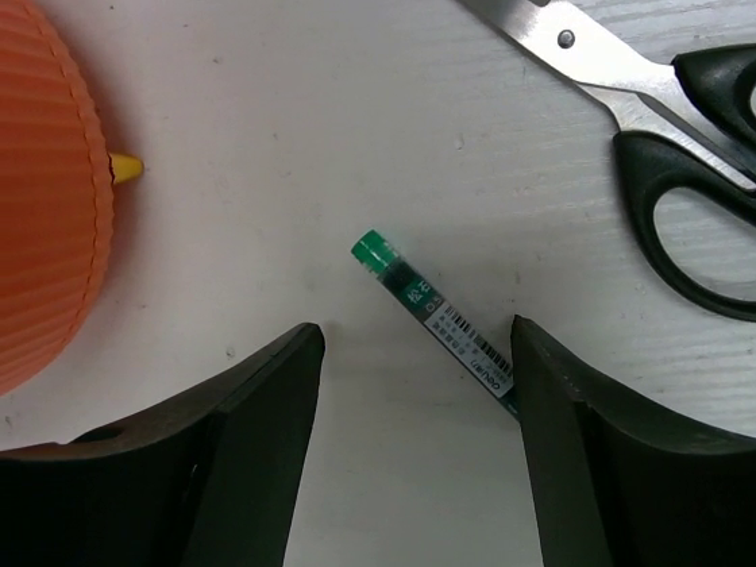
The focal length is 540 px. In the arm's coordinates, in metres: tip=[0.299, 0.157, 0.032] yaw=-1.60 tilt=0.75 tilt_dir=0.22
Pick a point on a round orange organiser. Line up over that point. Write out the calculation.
Round orange organiser: at (58, 172)
Where the gripper would land: (422, 324)
Gap right in the image ≈ -0.081 m
Gap up in the image ≈ 0.046 m
Image right, in the arm's axes = (cos(yaw), sin(yaw)) = (cos(-1.60), sin(-1.60)) = (-0.029, -1.000)
Image up, in the arm's axes = (-sin(yaw), cos(yaw)) = (1.000, -0.029)
Move = gap right * image right + gap up * image up = -0.081 * (-0.029, -1.000) + 0.046 * (1.000, -0.029) = (0.048, 0.080) m
New position = tip + move = (0.299, 0.157) + (0.048, 0.080) = (0.347, 0.237) m
Distance to move = sqrt(0.048^2 + 0.080^2) = 0.093 m
Lined up before the move (within 0.02 m)? 0.093 >= 0.02, so no
